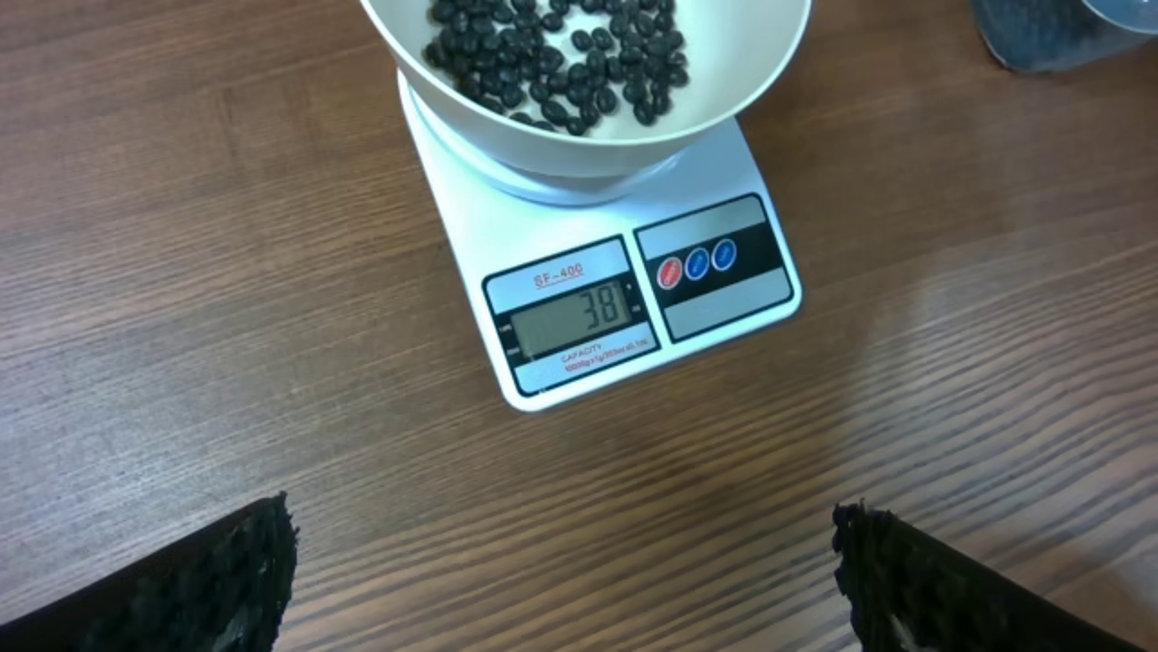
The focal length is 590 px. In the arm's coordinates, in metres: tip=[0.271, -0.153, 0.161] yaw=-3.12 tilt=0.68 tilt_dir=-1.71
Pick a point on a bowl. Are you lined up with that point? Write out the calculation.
Bowl: pixel (751, 95)
Where the gripper would land if lowered vertically: (525, 485)
Error right in the image ~ 0.067 m
Error up in the image ~ 0.132 m
Image right, in the arm's axes = (cos(yaw), sin(yaw)) = (cos(-3.12), sin(-3.12)) = (-1.000, -0.022)
Image up, in the arm's axes = (-sin(yaw), cos(yaw)) = (0.022, -1.000)
Move = error right * image right + error up * image up = 0.067 * (-1.000, -0.022) + 0.132 * (0.022, -1.000) = (-0.064, -0.133) m
Goal = tip + move = (0.271, -0.153) + (-0.064, -0.133) = (0.207, -0.286) m
Length of the move = sqrt((-0.064)**2 + (-0.133)**2) = 0.148 m
Lined up (within 0.02 m)? 0.148 >= 0.02, so no
